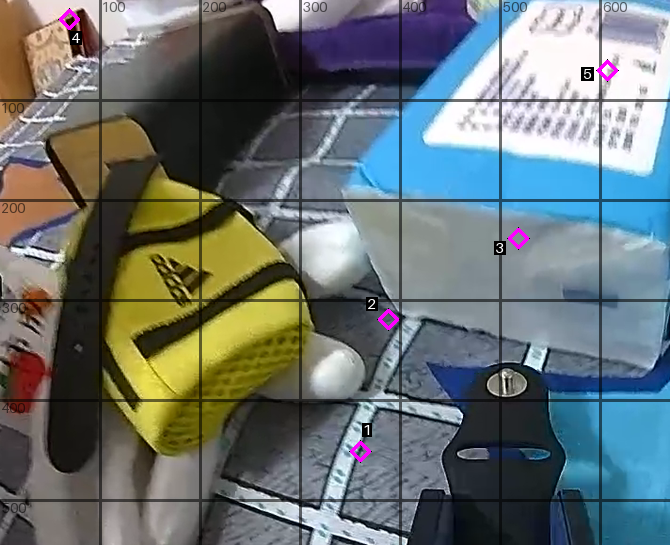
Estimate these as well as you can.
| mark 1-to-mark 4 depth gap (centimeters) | 67 |
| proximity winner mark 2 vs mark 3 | mark 3 |
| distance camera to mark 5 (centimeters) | 16 |
